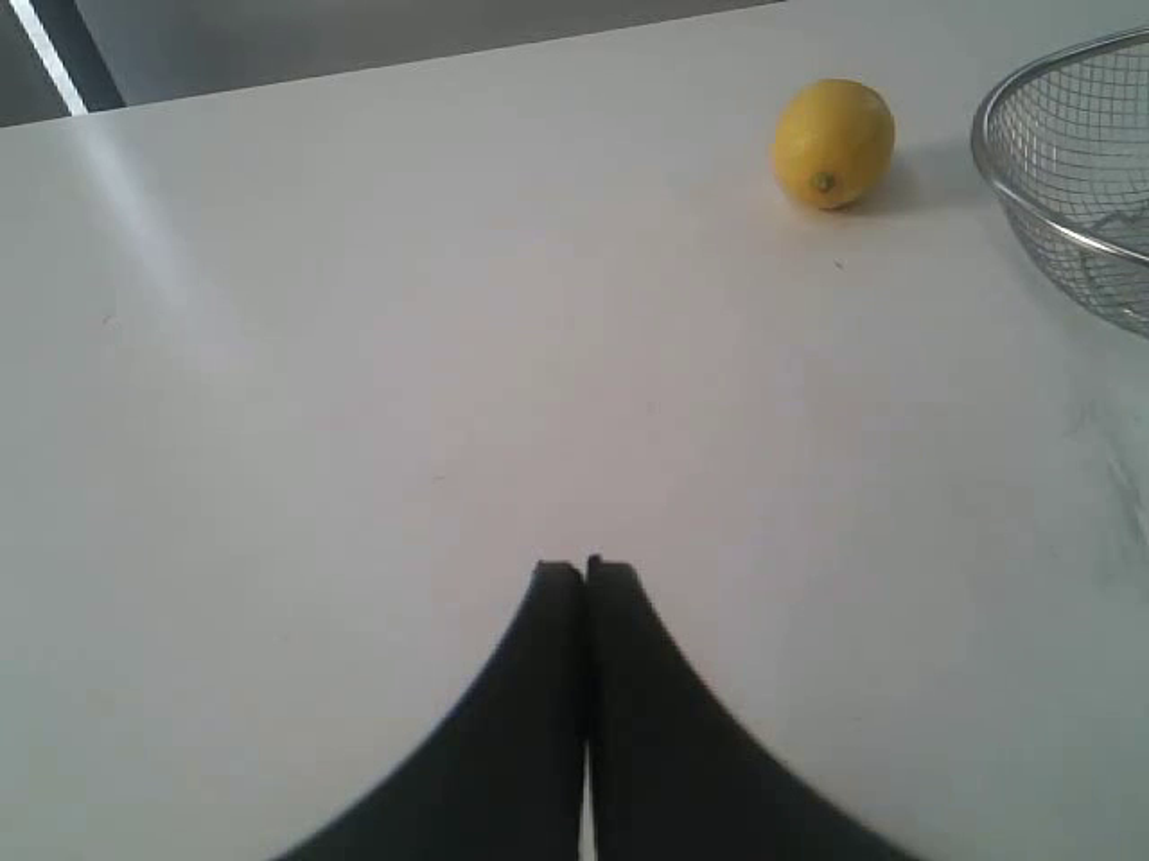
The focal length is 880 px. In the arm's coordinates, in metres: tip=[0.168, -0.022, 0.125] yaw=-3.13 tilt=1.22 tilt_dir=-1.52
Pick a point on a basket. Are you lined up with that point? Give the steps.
Basket: at (1087, 162)
Spot straight below the gripper: below the picture
Offset right in the picture ~ 0.220 m
Offset up in the picture ~ 0.302 m
Picture right, in the arm's axes = (cos(yaw), sin(yaw)) = (cos(-3.13), sin(-3.13)) = (-1.000, -0.012)
Picture up, in the arm's axes = (-sin(yaw), cos(yaw)) = (0.012, -1.000)
Move = offset right * picture right + offset up * picture up = 0.220 * (-1.000, -0.012) + 0.302 * (0.012, -1.000) = (-0.216, -0.305) m
Goal = tip + move = (0.168, -0.022) + (-0.216, -0.305) = (-0.048, -0.327) m
Length of the move = sqrt((-0.216)**2 + (-0.305)**2) = 0.374 m
Lined up (within 0.02 m)? 0.374 >= 0.02, so no
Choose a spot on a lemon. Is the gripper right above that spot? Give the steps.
Lemon: at (833, 144)
Spot straight below the gripper: below the picture
Offset right in the picture ~ 0.107 m
Offset up in the picture ~ 0.308 m
Picture right, in the arm's axes = (cos(yaw), sin(yaw)) = (cos(-3.13), sin(-3.13)) = (-1.000, -0.012)
Picture up, in the arm's axes = (-sin(yaw), cos(yaw)) = (0.012, -1.000)
Move = offset right * picture right + offset up * picture up = 0.107 * (-1.000, -0.012) + 0.308 * (0.012, -1.000) = (-0.103, -0.309) m
Goal = tip + move = (0.168, -0.022) + (-0.103, -0.309) = (0.065, -0.331) m
Length of the move = sqrt((-0.103)**2 + (-0.309)**2) = 0.326 m
Lined up (within 0.02 m)? 0.326 >= 0.02, so no
